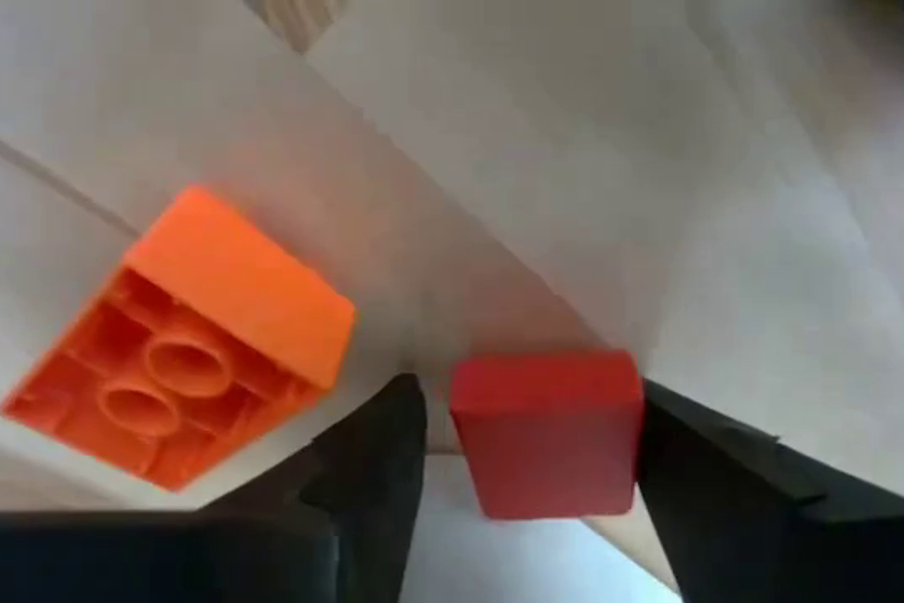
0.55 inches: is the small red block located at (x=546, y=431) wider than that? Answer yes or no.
yes
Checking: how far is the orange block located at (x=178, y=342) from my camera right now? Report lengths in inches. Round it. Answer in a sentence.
The distance between the camera and the orange block located at (x=178, y=342) comes out to 3 inches.
